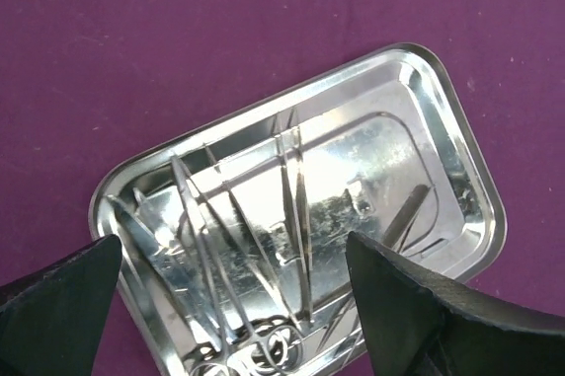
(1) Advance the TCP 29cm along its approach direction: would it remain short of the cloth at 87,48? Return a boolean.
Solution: false
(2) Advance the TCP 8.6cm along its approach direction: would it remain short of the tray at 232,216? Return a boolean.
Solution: false
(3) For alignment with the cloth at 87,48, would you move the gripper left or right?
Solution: Looks like left.
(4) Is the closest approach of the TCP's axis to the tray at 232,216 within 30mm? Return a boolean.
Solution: false
